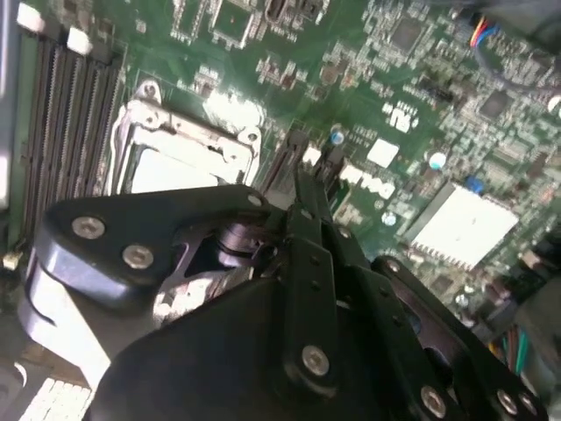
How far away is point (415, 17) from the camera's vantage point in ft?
0.50

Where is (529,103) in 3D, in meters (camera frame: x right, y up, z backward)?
(0.124, 0.052, -0.170)

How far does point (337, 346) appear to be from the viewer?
70mm

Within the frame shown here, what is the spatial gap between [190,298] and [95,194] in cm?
9.5

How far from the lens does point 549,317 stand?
0.19 m

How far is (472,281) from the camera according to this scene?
9.03 inches

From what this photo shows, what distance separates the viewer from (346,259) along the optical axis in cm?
11.4

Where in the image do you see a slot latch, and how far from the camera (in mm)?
(298, 139), 165 mm

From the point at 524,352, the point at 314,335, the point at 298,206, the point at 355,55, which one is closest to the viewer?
the point at 314,335

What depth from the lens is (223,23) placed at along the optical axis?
15.7cm

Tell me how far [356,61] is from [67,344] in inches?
6.16

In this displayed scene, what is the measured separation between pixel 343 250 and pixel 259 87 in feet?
0.31

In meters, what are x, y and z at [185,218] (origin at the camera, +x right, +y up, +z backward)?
(-0.025, -0.003, -0.093)

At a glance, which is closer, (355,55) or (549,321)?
(355,55)

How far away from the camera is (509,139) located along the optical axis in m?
0.18

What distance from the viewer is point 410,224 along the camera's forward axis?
20.8 cm

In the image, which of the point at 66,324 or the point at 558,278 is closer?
the point at 66,324

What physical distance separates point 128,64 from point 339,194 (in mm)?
120
